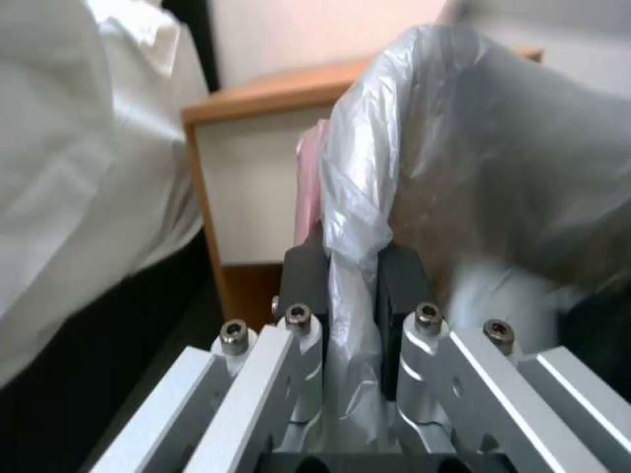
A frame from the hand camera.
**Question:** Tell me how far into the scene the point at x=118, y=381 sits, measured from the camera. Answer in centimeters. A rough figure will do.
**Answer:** It's roughly 38 cm from the lens.

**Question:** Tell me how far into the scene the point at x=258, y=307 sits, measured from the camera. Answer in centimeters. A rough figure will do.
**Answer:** It's roughly 57 cm from the lens.

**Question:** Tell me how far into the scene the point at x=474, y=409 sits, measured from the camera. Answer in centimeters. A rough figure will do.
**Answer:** It's roughly 7 cm from the lens.

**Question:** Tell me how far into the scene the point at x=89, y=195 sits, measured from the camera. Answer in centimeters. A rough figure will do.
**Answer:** It's roughly 26 cm from the lens.

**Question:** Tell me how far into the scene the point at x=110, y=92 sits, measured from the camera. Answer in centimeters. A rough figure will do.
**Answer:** It's roughly 26 cm from the lens.

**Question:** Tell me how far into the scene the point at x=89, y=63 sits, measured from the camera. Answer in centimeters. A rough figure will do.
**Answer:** It's roughly 24 cm from the lens.

